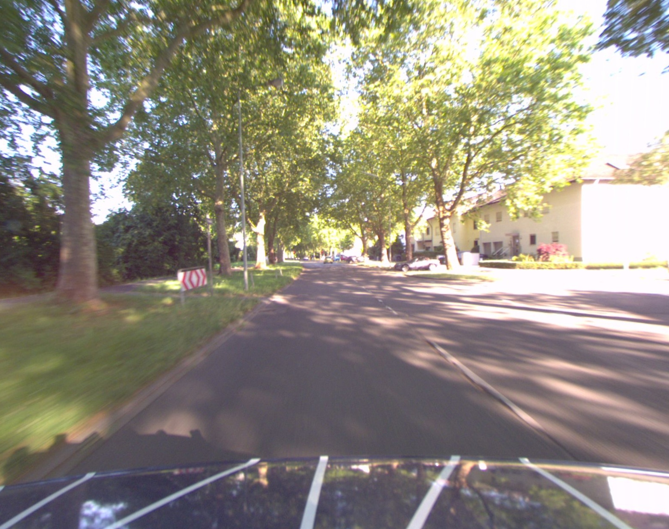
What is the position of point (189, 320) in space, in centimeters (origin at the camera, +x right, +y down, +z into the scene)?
(-344, 132, 915)

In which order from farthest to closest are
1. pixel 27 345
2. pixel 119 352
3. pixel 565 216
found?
1. pixel 565 216
2. pixel 27 345
3. pixel 119 352

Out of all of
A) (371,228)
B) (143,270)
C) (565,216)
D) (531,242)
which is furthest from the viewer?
(371,228)

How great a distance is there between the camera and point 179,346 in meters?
6.64

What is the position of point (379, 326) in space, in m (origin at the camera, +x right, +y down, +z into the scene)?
(1.05, 1.45, 9.15)

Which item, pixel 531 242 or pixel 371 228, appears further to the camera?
pixel 371 228

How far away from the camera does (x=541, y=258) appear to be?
100 feet

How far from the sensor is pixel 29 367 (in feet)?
17.4

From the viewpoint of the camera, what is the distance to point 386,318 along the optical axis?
10.3 m

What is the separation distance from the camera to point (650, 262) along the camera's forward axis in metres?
27.5

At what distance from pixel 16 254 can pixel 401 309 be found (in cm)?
1624

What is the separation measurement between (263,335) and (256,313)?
326cm

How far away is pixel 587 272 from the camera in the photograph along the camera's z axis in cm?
2643

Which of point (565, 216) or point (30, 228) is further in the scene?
point (565, 216)

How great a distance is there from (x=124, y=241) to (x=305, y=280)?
13.2 m

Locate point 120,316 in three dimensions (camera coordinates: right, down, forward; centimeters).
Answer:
(-526, 127, 942)

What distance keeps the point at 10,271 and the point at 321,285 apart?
1356cm

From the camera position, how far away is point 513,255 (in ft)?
127

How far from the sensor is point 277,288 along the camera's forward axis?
1847 cm

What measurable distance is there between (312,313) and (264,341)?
3609mm

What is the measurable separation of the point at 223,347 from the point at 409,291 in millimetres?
10635

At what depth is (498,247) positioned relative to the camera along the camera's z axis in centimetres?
4353

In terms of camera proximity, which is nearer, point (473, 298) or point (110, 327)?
point (110, 327)
